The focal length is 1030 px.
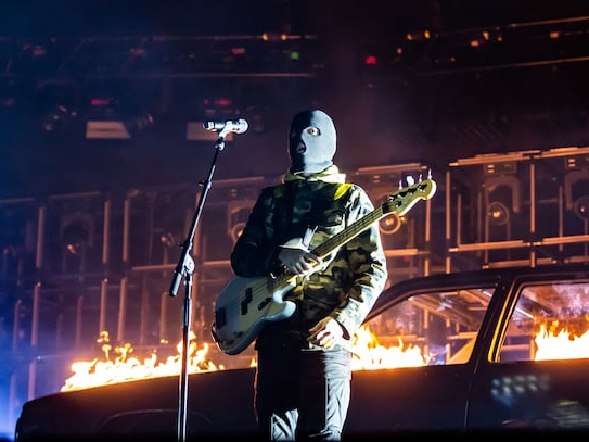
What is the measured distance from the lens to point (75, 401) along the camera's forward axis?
5.30m

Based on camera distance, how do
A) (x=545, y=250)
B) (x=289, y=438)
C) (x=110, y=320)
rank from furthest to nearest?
(x=110, y=320), (x=545, y=250), (x=289, y=438)

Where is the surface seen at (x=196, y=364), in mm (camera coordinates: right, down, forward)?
(-917, 1346, 9688)

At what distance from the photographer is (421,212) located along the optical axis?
38.9 ft

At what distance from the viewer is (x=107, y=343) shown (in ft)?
41.1

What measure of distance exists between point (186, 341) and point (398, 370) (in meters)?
1.00

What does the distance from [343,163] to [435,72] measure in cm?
232

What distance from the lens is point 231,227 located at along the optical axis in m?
12.5

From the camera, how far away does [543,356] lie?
15.6 ft

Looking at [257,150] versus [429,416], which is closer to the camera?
[429,416]

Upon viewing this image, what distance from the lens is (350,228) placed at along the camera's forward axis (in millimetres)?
4494

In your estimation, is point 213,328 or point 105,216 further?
point 105,216

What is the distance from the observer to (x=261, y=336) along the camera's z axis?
459cm

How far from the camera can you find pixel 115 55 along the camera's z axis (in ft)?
40.4

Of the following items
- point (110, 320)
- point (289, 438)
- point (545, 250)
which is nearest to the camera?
point (289, 438)

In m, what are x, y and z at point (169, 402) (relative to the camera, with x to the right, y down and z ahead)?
(-0.62, 0.90, 5.12)

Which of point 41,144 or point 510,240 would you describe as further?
point 41,144

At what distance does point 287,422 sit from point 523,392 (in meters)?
1.04

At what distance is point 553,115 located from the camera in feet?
41.3

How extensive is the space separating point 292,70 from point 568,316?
780 cm

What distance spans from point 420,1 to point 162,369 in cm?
697

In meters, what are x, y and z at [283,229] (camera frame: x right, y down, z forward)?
(-0.05, 0.04, 4.75)

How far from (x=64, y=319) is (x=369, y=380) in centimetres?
950
